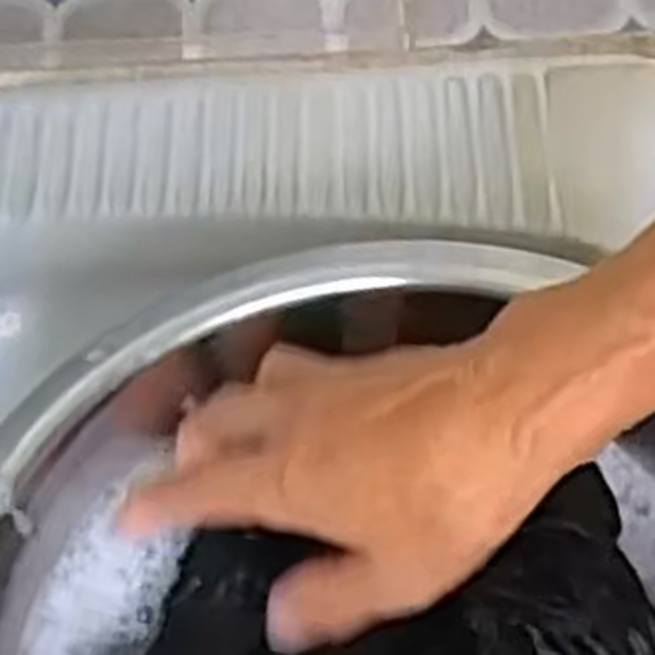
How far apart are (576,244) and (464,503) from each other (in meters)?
0.25

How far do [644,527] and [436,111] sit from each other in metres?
0.24

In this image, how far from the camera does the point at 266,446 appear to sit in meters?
0.44

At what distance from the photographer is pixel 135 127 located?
0.67 metres

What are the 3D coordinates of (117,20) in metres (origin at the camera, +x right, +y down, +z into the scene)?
(-0.113, -0.166, 0.700)

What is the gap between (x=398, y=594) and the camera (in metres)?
0.42

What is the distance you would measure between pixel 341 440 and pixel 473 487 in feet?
0.16

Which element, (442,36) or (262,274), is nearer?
(262,274)

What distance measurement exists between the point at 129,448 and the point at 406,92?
0.25 meters

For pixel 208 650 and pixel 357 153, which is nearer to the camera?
pixel 208 650

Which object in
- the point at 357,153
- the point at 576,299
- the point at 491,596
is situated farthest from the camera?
the point at 357,153

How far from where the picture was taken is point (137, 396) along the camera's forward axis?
514mm

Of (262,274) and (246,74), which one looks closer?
(262,274)

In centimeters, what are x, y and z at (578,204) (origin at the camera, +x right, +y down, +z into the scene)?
(11.7, -5.7, 61.8)

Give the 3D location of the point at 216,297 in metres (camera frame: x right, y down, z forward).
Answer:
(-0.042, -0.011, 0.500)

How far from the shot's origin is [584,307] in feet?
1.25

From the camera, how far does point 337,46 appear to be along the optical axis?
682mm

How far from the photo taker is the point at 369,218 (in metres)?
0.63

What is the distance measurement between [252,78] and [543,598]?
348 millimetres

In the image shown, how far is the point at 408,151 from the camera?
0.64 m

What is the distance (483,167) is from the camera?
2.075 feet

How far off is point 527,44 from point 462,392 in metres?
0.33

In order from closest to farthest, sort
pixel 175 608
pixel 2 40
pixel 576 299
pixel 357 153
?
pixel 576 299 → pixel 175 608 → pixel 357 153 → pixel 2 40
